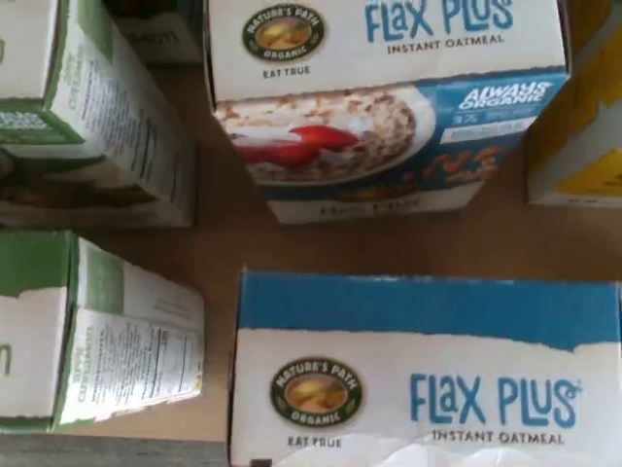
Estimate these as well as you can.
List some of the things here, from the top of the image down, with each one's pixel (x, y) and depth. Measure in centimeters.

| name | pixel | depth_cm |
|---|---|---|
| green white box | [165, 31] | 37.3 |
| blue oatmeal box | [342, 109] | 21.0 |
| green white box | [88, 137] | 24.0 |
| yellow box | [573, 152] | 32.2 |
| green white box | [87, 334] | 20.6 |
| blue oatmeal box | [329, 371] | 18.5 |

